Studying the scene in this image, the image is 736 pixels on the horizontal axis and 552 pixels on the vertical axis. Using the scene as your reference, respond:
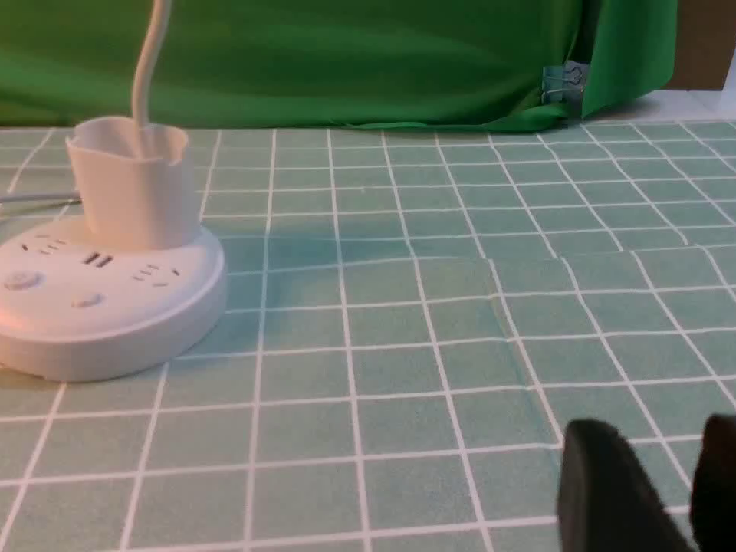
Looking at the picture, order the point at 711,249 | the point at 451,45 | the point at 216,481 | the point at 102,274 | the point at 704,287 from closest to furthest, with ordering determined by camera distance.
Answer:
the point at 216,481, the point at 102,274, the point at 704,287, the point at 711,249, the point at 451,45

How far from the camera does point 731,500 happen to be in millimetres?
110

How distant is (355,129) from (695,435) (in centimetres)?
40.2

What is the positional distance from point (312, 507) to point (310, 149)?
0.361 metres

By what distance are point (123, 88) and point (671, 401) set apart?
50.8 cm

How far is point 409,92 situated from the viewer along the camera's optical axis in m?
0.625

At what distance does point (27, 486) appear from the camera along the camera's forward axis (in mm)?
301

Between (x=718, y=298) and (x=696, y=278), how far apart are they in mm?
23

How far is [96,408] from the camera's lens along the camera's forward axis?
34.0 centimetres

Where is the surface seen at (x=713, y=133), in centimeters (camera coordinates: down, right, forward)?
(-13.1, 31.8, 63.4)

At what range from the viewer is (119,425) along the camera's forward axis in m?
0.330

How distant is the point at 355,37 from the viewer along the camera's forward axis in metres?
0.601

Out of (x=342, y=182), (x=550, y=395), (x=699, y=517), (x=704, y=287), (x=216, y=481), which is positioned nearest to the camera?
(x=699, y=517)

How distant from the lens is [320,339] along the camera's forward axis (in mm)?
384

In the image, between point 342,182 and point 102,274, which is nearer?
point 102,274

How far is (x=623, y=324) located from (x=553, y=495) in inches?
5.38

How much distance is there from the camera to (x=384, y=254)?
0.457m

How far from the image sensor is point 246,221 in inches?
19.25

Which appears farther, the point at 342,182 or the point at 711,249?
the point at 342,182

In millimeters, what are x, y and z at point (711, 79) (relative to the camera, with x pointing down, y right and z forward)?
(-211, 369, 741)

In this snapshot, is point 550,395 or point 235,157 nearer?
point 550,395

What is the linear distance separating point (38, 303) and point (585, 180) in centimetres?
40.2

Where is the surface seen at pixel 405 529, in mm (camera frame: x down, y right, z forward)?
(104, 16, 285)
